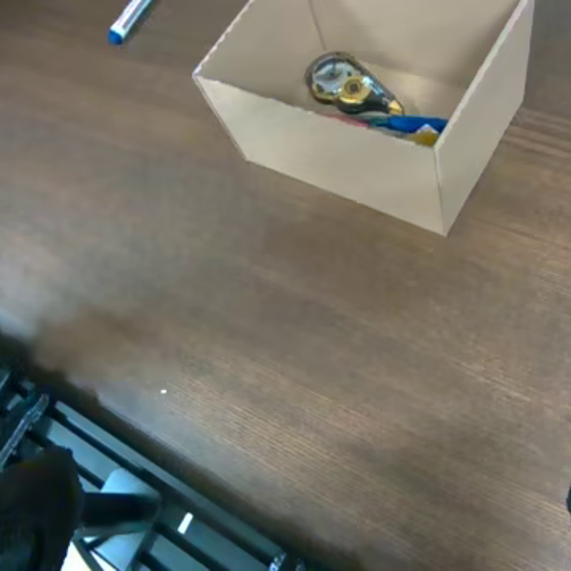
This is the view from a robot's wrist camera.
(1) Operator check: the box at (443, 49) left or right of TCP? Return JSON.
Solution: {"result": "right"}
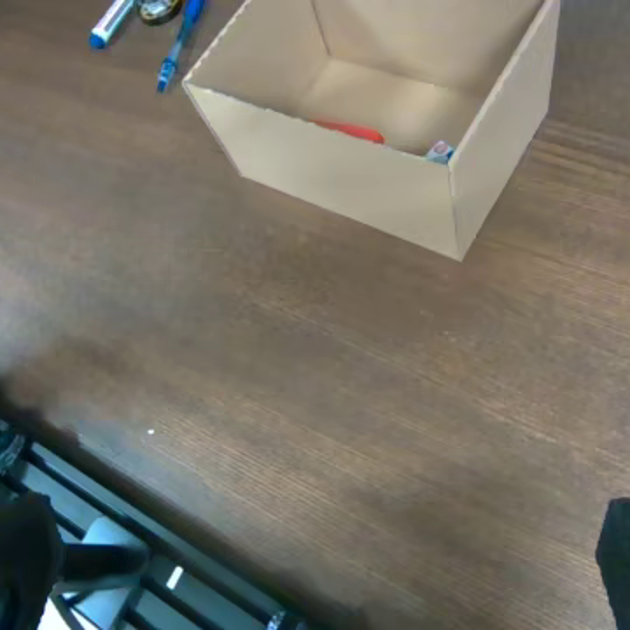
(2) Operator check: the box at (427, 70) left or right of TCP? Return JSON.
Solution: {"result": "right"}
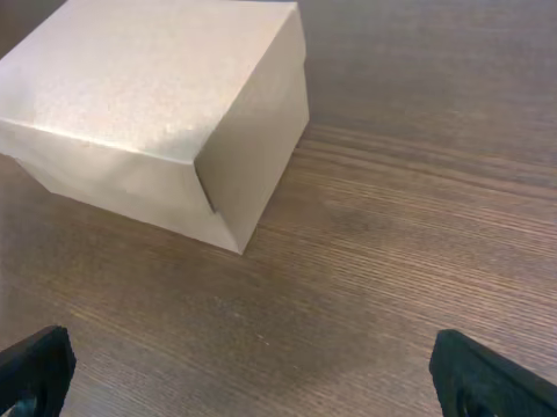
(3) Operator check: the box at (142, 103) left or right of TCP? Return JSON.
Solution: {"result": "left"}
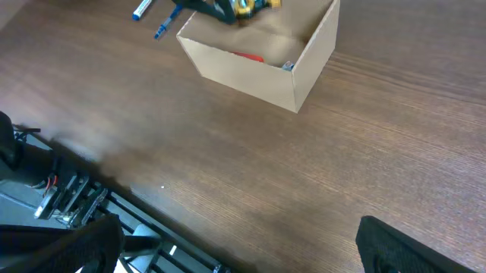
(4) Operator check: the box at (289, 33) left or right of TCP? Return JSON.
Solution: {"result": "right"}
